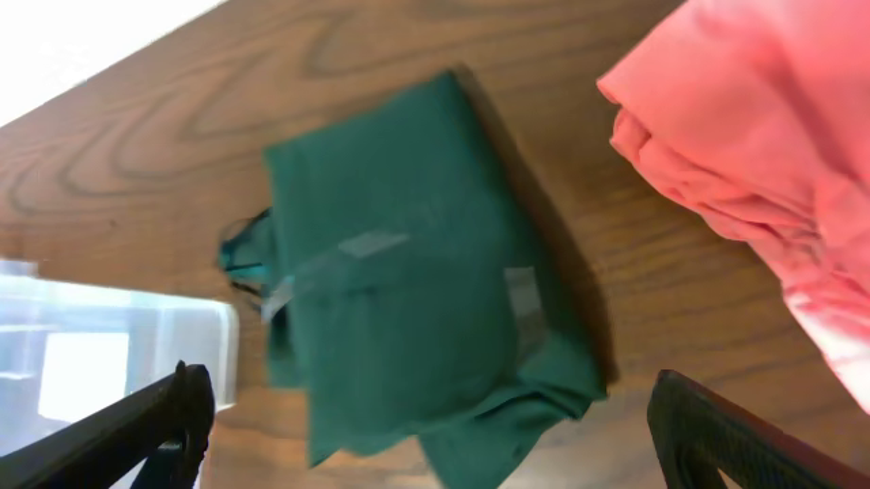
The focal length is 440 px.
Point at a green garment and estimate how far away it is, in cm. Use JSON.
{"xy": [408, 311], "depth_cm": 17.9}
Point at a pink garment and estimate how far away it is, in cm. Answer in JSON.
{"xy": [761, 162], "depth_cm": 14.0}
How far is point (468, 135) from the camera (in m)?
0.205
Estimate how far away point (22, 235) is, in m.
0.463
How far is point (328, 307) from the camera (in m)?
0.194
